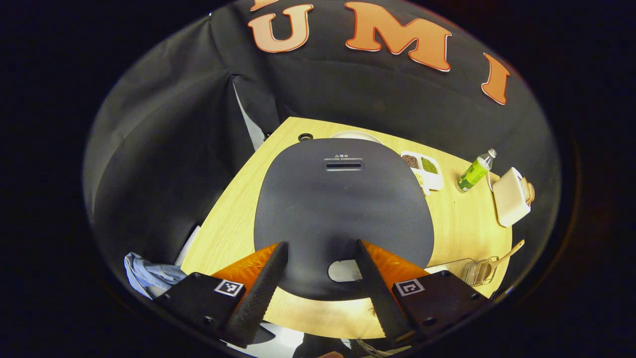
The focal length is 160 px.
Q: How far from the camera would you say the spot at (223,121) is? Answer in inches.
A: 29.3 in
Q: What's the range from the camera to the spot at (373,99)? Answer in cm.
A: 50.9 cm
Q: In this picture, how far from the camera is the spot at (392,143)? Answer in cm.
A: 53.7 cm
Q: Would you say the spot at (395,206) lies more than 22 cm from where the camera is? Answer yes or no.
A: No
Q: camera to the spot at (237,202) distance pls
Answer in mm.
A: 427 mm
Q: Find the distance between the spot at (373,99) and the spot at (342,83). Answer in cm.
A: 14.0 cm
